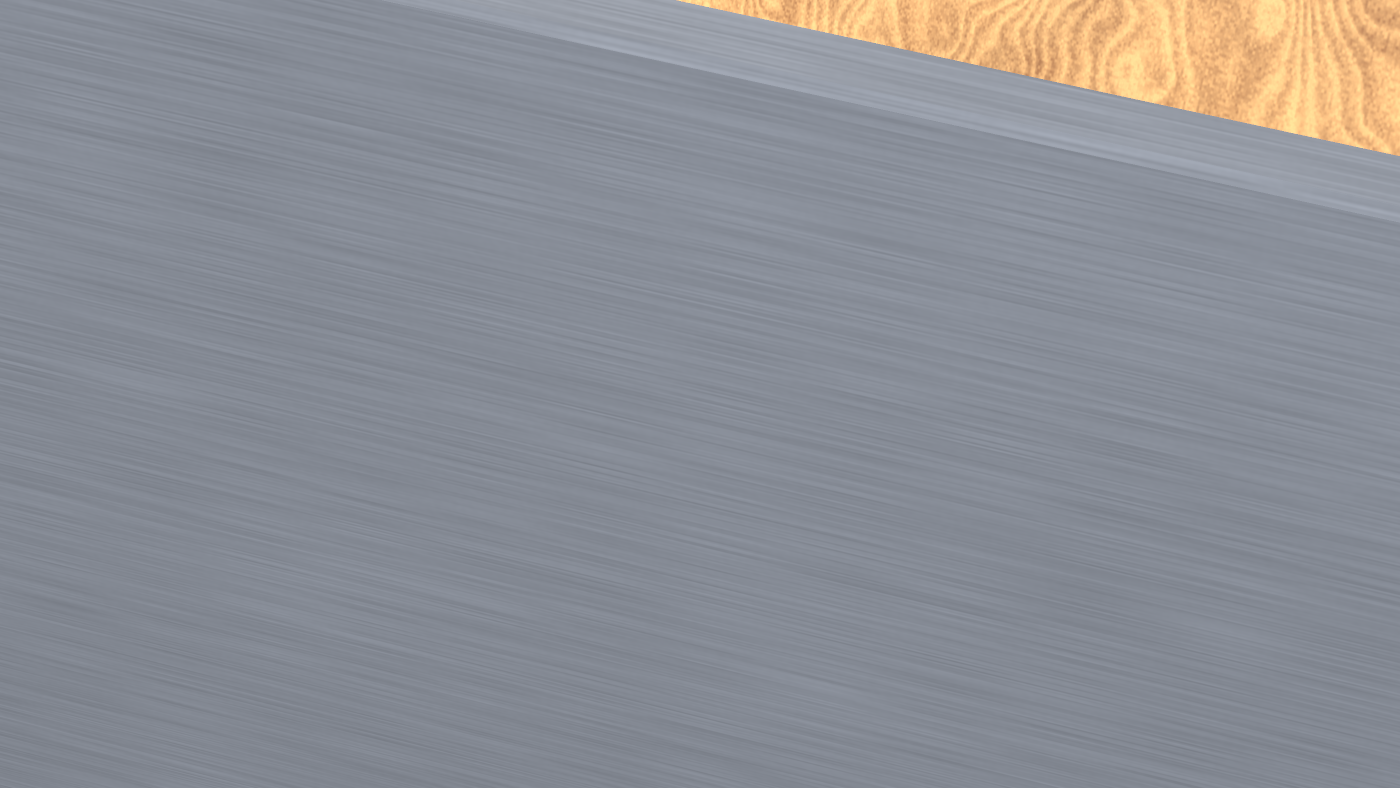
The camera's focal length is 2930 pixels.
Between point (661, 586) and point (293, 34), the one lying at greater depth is point (661, 586).
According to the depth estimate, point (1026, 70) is 757mm from the camera.
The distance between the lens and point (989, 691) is 321mm.
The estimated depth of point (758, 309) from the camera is 283mm.
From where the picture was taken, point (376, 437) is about 314mm away.
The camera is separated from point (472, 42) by 265mm.
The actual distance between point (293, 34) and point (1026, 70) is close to 504mm.
